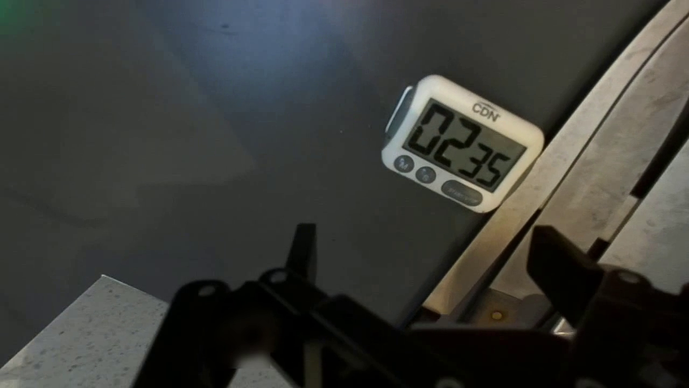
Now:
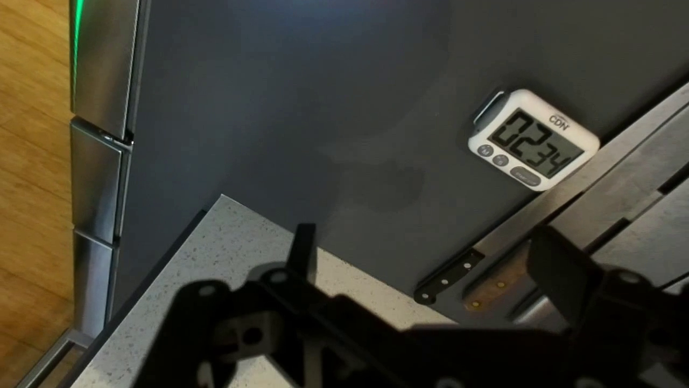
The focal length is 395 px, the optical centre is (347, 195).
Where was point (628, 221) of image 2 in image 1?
[606, 241]
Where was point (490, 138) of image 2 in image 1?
[405, 146]
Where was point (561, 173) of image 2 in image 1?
[505, 182]
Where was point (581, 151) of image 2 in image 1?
[523, 148]
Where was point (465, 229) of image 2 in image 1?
[408, 281]
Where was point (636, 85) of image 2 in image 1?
[571, 61]
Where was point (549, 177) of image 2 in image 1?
[491, 190]
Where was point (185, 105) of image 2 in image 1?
[40, 161]
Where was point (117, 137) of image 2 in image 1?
out of view
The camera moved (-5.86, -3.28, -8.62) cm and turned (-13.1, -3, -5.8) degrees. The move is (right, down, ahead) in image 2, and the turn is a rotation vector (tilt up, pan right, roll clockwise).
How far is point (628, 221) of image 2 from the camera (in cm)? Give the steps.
Match in image 1: (606, 241)
Lens distortion: small
Corrected for the turn = (606, 241) rotated by (13.1, 3, 5.8) degrees = (633, 178)
Shift in y = 178 - 221 = -43 px
Pixels from centre = 178 - 195 = -17 px
Depth = (focal length * move down - pixels from centre * move ahead) / shift = (395 * (-3.28) - (-17) * (-8.62)) / (-43) = (-1295.6 - 146.54) / (-43) = -1442.14 / (-43) = 33.5 cm
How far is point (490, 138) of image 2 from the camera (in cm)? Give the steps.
Match in image 1: (405, 146)
Lens distortion: small
Corrected for the turn = (405, 146) rotated by (13.1, 3, 5.8) degrees = (440, 57)
Shift in y = 57 - 138 = -81 px
Pixels from centre = 57 - 195 = -138 px
Depth = (focal length * move down - pixels from centre * move ahead) / shift = (395 * (-3.28) - (-138) * (-8.62)) / (-81) = (-1295.6 - 1189.56) / (-81) = -2485.16 / (-81) = 30.7 cm
